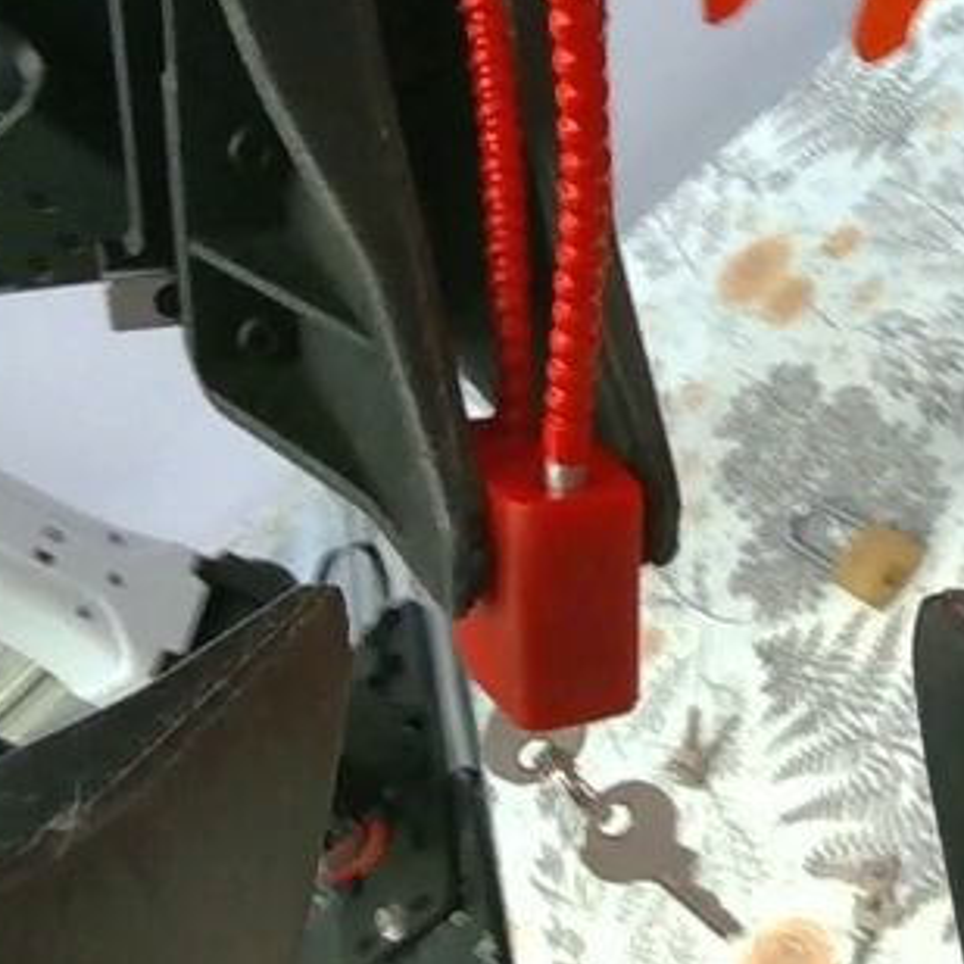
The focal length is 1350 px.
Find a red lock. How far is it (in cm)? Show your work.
Pixel: (547, 634)
Opposite edges: (491, 577), (637, 586)
Size in pixels = sqrt((637 - 491)^2 + (586 - 577)^2) = 146 px
Actual size ≈ 1.7 cm
Distance = focal length * actual size / size in pixels = 1350 * 1.7 / 146 = 15.7 cm
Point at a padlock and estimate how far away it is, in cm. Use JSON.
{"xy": [871, 553], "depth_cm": 52.8}
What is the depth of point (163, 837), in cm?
9.3
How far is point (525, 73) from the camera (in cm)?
18.3
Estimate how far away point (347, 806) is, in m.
0.635
